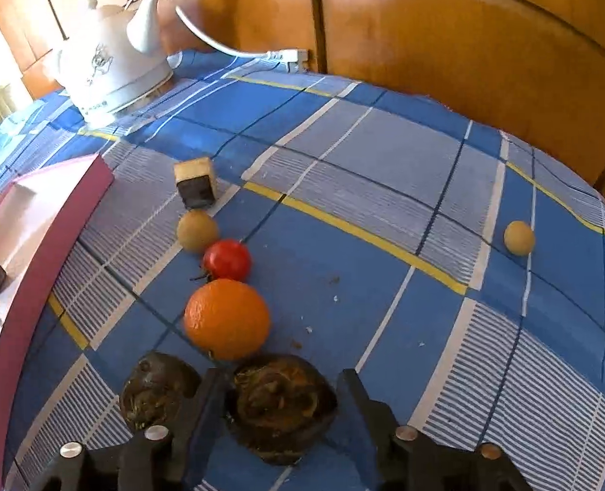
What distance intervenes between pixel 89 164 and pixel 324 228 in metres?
0.200

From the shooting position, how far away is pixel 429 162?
0.222m

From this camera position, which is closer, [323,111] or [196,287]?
[196,287]

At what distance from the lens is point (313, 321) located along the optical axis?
0.151 meters

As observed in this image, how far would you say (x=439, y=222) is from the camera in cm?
18.6

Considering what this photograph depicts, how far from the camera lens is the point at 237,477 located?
0.103 metres

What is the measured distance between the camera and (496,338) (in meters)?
0.137

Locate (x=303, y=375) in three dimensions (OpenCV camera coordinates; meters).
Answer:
(0.001, 0.052, 0.113)

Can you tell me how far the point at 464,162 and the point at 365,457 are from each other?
0.779 ft

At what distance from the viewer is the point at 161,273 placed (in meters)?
0.171

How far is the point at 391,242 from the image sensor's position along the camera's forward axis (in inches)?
6.98

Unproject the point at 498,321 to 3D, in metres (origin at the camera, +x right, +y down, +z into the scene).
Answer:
(0.115, 0.039, 0.143)

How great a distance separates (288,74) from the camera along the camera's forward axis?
13.24 inches

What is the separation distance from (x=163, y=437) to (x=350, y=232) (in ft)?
0.494

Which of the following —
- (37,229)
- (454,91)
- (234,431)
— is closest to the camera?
(234,431)

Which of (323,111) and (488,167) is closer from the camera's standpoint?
(488,167)

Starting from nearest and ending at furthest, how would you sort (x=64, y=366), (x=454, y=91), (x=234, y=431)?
(x=234, y=431) → (x=64, y=366) → (x=454, y=91)

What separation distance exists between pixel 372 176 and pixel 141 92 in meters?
0.322

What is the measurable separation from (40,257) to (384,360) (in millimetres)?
233

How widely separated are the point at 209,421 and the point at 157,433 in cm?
2.0

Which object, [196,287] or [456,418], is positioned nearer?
[456,418]

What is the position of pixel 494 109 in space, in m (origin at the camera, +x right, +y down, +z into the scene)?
(0.221, -0.168, 0.267)

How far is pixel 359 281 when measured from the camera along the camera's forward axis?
16.3cm
